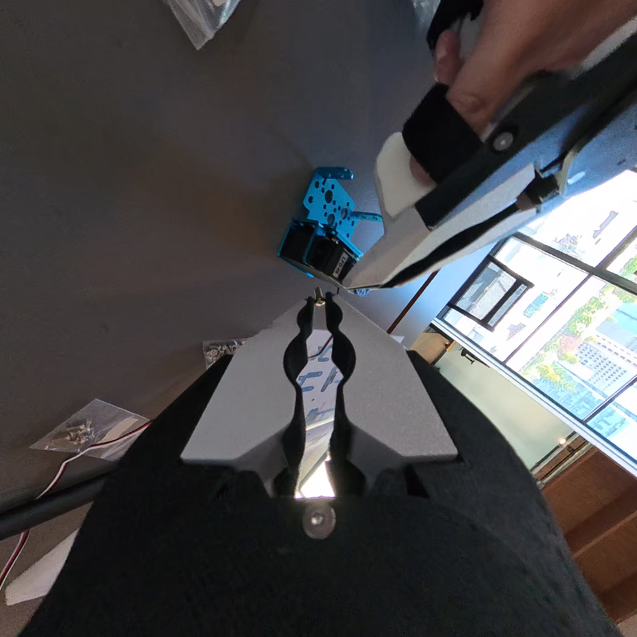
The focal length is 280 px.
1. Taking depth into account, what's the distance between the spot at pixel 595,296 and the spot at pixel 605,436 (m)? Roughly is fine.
1.27 meters
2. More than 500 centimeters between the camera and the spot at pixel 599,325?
No
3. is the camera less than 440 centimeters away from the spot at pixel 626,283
Yes
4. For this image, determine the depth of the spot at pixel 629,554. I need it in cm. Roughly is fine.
208 centimeters
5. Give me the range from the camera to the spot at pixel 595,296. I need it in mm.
2583 millimeters
